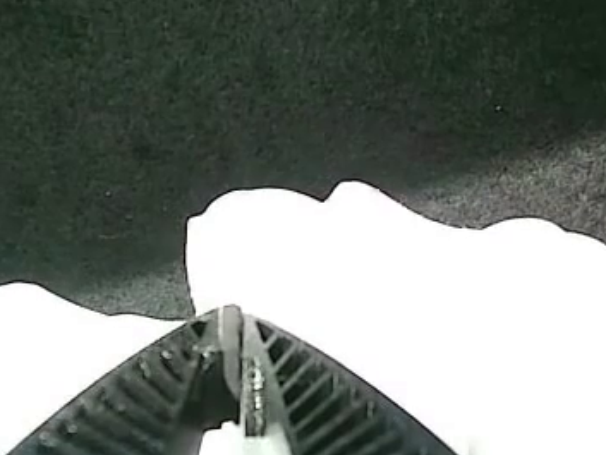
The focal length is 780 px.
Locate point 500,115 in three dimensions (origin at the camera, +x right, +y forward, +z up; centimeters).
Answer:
(5.3, 21.0, 3.0)

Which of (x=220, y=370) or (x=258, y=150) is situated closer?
(x=220, y=370)

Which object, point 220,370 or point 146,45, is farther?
point 146,45

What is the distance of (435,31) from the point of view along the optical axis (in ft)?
0.697

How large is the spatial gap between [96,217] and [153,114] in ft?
0.107

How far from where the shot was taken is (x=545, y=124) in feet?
0.687

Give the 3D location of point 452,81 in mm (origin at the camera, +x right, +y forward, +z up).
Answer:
(41, 212, 40)

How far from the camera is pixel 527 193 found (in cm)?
20.9

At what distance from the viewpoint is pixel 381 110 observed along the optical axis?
21.3 centimetres

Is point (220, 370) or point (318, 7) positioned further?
point (318, 7)

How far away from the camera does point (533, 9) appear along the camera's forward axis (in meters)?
0.211

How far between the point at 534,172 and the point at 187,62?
0.327 ft

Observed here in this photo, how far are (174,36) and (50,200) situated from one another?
0.188ft

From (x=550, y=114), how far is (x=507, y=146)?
0.014 metres

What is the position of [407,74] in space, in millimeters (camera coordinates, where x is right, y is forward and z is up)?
(29, 213, 42)

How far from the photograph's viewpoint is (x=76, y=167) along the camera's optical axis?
21.8 centimetres

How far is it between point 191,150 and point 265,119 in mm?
22

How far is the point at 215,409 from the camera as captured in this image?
0.121 m

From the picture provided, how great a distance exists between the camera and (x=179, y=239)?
0.706ft

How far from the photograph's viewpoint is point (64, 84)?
0.220m
